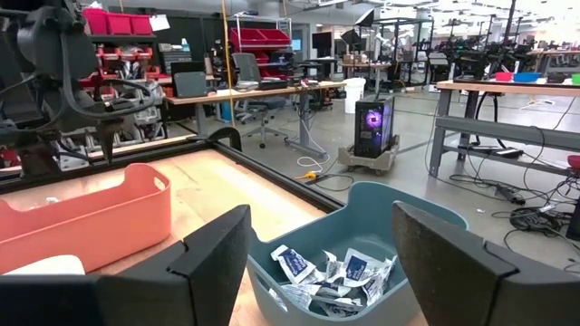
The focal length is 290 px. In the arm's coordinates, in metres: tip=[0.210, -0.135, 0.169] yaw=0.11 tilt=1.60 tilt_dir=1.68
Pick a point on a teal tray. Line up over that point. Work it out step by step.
Teal tray: pixel (335, 271)
Spot straight below the gripper: below the picture
Gap right in the picture ≈ 0.034 m
Gap up in the picture ≈ 0.158 m
Picture right, in the arm's axes = (cos(yaw), sin(yaw)) = (cos(0.11), sin(0.11)) = (0.994, 0.110)
Picture up, in the arm's axes = (-sin(yaw), cos(yaw)) = (-0.110, 0.994)
Move = gap right * picture right + gap up * picture up = 0.034 * (0.994, 0.110) + 0.158 * (-0.110, 0.994) = (0.016, 0.161) m
Goal = tip + move = (0.210, -0.135) + (0.016, 0.161) = (0.226, 0.026) m
Length of the move = sqrt(0.016^2 + 0.161^2) = 0.162 m
Lined up before moving (within 0.02 m)? 0.162 >= 0.02, so no
